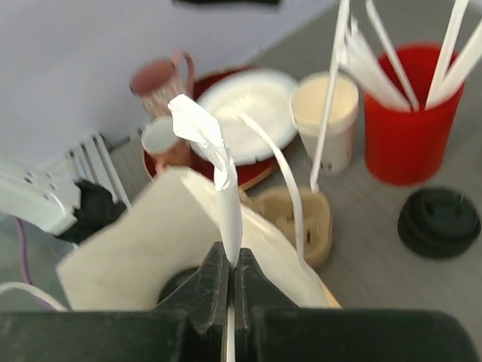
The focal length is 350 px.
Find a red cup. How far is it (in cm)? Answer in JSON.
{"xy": [407, 142], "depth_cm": 41.2}
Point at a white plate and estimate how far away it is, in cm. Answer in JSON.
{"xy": [260, 93], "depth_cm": 62.9}
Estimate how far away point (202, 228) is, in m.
0.323
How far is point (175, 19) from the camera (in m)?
0.677
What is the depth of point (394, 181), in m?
0.490
